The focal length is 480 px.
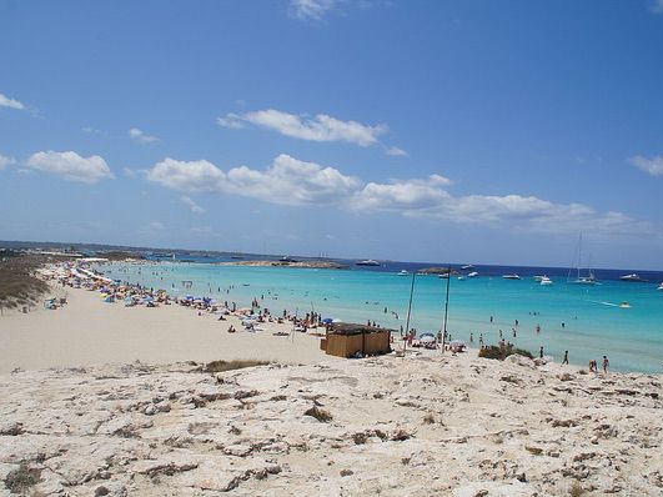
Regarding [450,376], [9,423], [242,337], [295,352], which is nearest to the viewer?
[9,423]

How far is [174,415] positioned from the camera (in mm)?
11194

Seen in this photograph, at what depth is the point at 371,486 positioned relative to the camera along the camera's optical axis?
7639 mm

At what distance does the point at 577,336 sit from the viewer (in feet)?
137

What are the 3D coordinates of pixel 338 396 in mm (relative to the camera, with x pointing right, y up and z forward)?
(210, -4036, 13191)

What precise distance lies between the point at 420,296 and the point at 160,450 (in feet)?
232

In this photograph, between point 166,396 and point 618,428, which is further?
point 166,396

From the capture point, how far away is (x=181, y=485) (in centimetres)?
763

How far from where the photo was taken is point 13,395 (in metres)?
12.5

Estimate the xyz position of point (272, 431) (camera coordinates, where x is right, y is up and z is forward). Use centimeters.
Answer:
(-122, -382, 1014)

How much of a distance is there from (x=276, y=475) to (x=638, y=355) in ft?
113

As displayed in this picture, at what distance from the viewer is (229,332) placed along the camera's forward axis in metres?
35.0

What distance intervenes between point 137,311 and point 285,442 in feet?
125

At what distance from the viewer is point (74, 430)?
983cm

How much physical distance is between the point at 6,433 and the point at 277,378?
22.6 ft

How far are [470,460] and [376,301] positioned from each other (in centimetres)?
5910

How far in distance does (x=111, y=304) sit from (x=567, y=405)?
144 ft

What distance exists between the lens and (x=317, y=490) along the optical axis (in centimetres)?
750

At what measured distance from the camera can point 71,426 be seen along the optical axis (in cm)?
998

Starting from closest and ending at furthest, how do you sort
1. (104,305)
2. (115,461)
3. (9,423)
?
(115,461) < (9,423) < (104,305)

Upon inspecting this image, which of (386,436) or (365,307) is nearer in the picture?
(386,436)

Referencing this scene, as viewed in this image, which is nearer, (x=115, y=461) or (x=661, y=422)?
(x=115, y=461)

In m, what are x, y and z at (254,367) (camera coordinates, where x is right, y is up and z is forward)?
(-2.83, -4.38, 17.85)
